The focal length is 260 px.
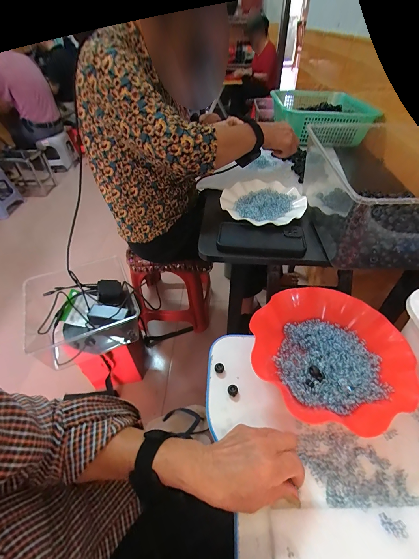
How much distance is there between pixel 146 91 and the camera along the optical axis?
520mm

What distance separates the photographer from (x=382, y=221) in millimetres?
467

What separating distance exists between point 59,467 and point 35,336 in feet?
1.871

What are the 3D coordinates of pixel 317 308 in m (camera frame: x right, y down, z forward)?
(0.197, 0.053, 0.475)

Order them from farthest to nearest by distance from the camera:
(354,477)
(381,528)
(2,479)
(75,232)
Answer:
(75,232), (354,477), (381,528), (2,479)

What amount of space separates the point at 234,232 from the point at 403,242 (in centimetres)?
28.1

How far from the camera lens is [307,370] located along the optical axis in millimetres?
408

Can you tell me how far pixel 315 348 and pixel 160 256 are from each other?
663mm

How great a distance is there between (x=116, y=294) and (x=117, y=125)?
0.546m

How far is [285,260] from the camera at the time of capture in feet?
1.604

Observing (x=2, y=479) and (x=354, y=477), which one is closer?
(x=2, y=479)

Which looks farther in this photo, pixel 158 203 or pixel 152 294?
pixel 152 294

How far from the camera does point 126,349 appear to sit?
3.712 feet

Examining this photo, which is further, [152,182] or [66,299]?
[66,299]

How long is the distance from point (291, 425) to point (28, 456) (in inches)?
12.48

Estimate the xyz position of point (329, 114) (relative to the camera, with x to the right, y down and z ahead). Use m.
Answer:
(0.348, -0.480, 0.761)

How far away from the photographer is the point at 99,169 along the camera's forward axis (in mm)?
715

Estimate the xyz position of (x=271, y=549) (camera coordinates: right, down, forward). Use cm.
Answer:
(6.7, 29.3, 28.4)

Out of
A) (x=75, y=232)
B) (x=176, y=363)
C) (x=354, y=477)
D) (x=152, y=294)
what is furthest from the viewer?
(x=75, y=232)

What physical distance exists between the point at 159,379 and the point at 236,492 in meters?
0.880

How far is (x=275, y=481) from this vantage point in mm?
280

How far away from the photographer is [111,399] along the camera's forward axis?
1.194ft

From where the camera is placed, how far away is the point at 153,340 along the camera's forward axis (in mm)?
1219
